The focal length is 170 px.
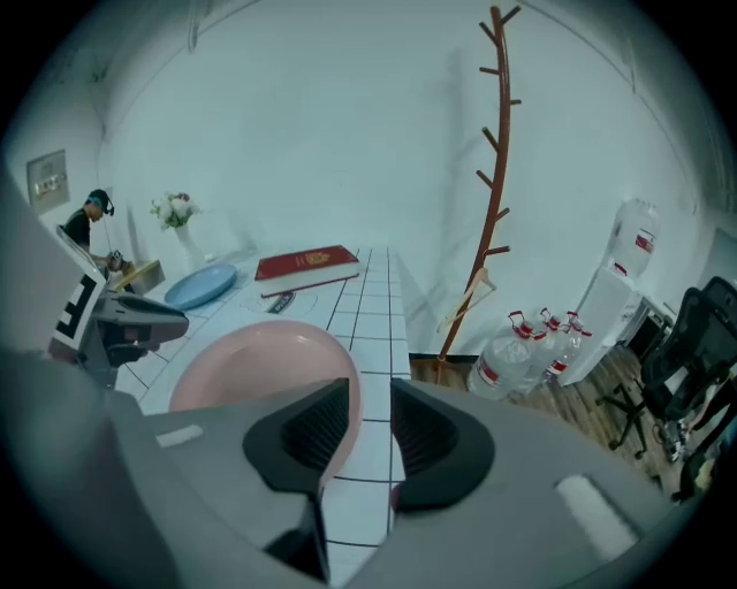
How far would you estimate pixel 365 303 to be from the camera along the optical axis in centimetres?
37.7

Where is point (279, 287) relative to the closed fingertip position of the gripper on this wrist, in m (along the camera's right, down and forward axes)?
(-0.210, -0.069, 0.289)

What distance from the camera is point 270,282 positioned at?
37.9 centimetres

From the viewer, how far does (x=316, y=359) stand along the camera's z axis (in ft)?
0.772

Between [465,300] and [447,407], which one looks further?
[465,300]

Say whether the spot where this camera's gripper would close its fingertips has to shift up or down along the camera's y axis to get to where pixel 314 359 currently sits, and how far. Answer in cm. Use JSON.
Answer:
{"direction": "down", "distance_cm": 4.2}

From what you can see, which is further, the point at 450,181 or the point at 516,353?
the point at 516,353

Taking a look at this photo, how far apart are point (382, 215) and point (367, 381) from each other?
600 mm

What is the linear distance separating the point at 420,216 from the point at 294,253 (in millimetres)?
484

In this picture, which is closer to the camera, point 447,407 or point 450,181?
point 447,407

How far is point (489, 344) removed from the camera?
740 millimetres

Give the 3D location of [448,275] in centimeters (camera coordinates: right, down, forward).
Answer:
(36.3, -8.2, 73.8)

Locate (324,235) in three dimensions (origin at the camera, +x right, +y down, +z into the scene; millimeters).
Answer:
(-187, -249, 705)

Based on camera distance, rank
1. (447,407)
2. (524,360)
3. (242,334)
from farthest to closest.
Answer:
(524,360), (242,334), (447,407)

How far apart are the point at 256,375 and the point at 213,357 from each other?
7.4cm

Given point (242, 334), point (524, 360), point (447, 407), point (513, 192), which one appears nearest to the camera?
point (447, 407)

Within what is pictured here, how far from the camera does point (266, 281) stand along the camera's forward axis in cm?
37.4

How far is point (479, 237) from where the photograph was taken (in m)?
0.633

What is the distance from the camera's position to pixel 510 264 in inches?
25.85

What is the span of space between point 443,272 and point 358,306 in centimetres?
52.8

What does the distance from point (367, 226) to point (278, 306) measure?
1.556 feet

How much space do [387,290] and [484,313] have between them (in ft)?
2.251

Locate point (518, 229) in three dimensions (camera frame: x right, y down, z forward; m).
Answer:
(0.644, -0.275, 0.577)

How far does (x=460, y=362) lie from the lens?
1006 mm

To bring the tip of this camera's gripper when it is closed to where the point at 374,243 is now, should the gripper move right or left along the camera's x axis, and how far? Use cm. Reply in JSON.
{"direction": "right", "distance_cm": 3.5}

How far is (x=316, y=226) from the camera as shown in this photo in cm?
68.7

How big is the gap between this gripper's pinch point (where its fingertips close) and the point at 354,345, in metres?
0.174
